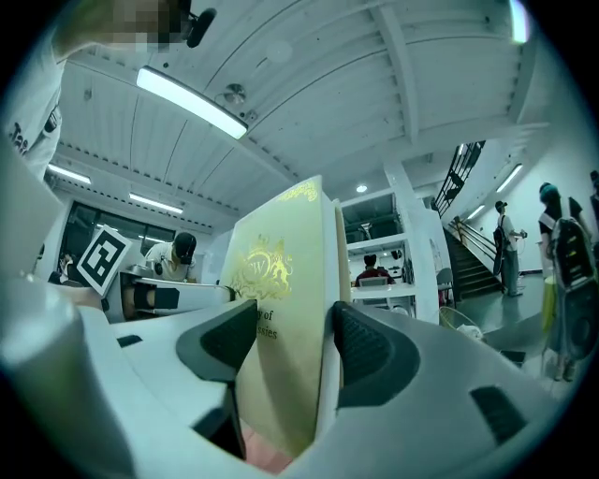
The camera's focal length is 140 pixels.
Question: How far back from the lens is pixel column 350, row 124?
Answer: Pixel column 350, row 124 has a depth from the camera of 1.435 m.

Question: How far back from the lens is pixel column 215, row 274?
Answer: Pixel column 215, row 274 has a depth from the camera of 4.135 m.

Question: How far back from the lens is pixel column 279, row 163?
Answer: Pixel column 279, row 163 has a depth from the camera of 2.028 m.

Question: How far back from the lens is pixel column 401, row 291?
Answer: Pixel column 401, row 291 has a depth from the camera of 0.881 m.

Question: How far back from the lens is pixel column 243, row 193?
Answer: Pixel column 243, row 193 has a depth from the camera of 2.761 m.

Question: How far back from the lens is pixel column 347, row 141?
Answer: Pixel column 347, row 141 has a depth from the camera of 1.691 m.

